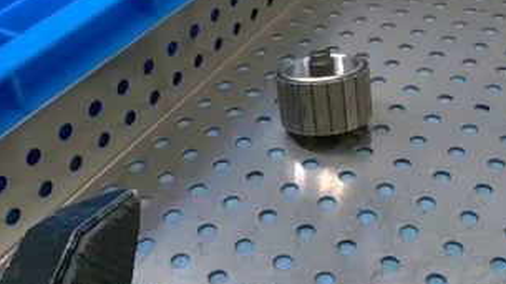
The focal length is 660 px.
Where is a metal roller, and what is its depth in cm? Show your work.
Position in the image: (324, 87)
Endpoints: (277, 93), (370, 93)
Apparent span = 370 − 277 = 93 px
True span ≈ 3.5 cm
Depth = focal length × true span ÷ apparent span = 660 × 3.5 ÷ 93 = 24.8 cm
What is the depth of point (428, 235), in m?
0.212
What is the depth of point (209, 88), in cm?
28.6
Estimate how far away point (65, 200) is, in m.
0.235
